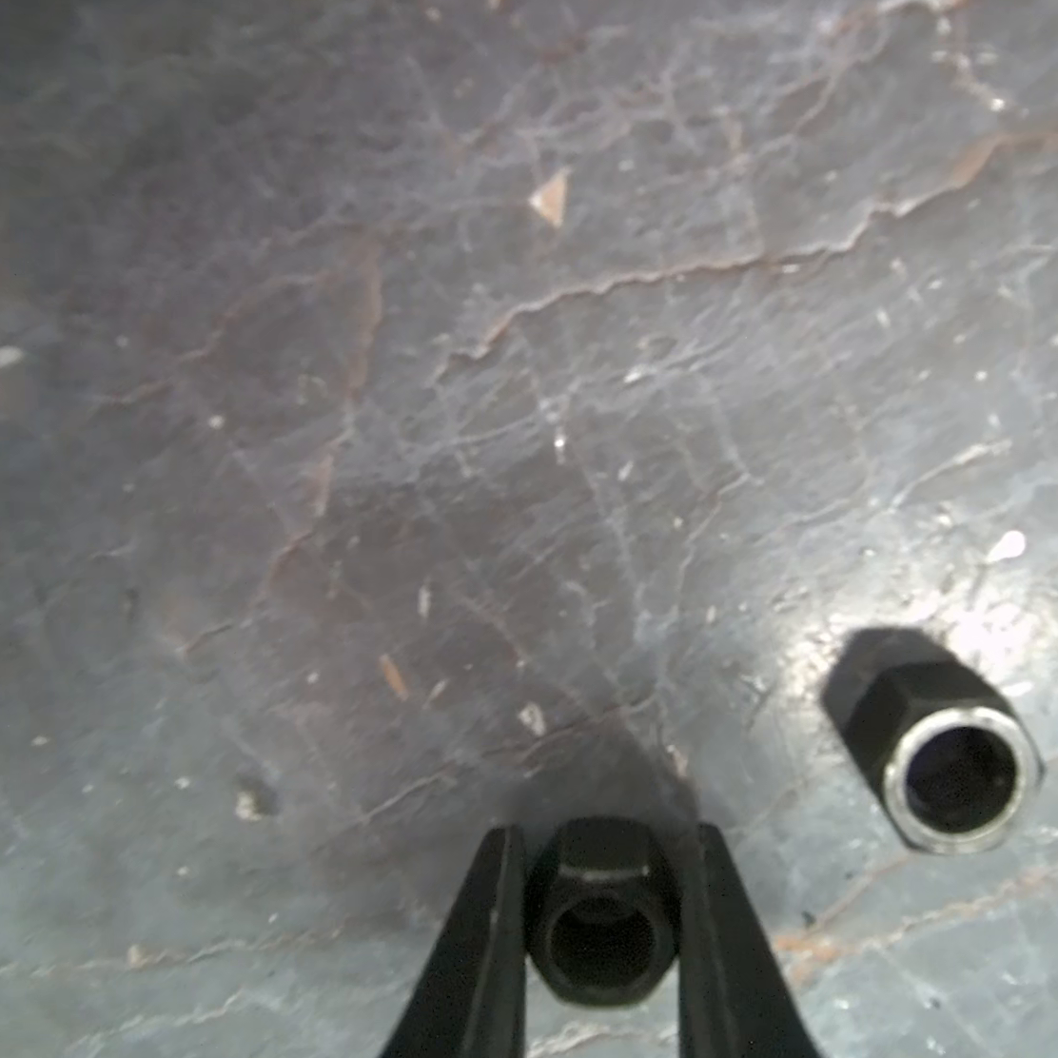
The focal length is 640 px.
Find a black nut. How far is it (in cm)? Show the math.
Position in the image: (940, 744)
Opposite edges: (879, 798), (1011, 711)
Apparent span = √((1011 - 879)² + (798 - 711)²) = 158 px
True span ≈ 2.0 cm
Distance from the camera = focal length × true span / apparent span = 640 × 2.0 / 158 = 8.1 cm
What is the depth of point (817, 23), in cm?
7.7
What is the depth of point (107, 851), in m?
0.100
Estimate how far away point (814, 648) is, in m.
0.092
